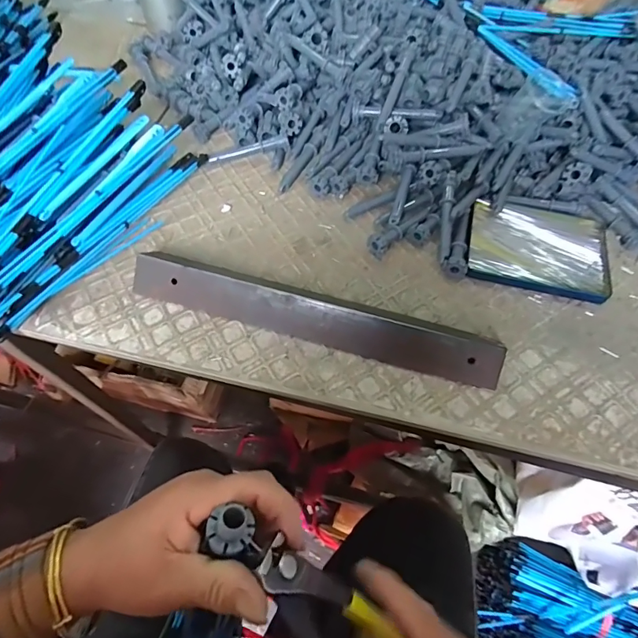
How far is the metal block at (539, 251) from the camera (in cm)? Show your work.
Opposite edges: (468, 237), (608, 264)
Actual size ≈ 13.8 cm
Size in the image = √((608 - 468)² + (264 - 237)²) = 143 px
Focal length ≈ 420 px
Depth = focal length × actual size / size in the image = 420 × 13.8 / 143 = 40.5 cm
